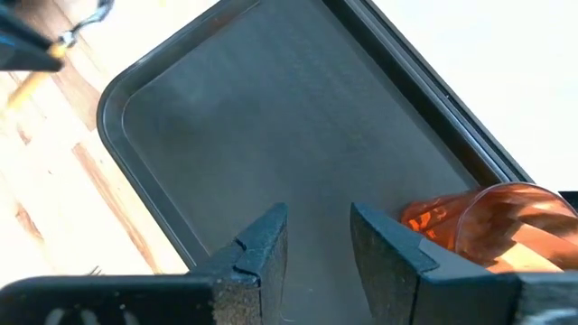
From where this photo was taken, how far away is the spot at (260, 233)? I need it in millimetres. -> ~77 mm.
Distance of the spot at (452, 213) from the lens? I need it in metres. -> ~0.270 m.
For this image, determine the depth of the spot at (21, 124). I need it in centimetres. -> ~39.0 cm.
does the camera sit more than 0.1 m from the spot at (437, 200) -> Yep.
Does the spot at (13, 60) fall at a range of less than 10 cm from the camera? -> Nope.
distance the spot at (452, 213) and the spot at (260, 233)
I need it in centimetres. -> ~24.9 cm.
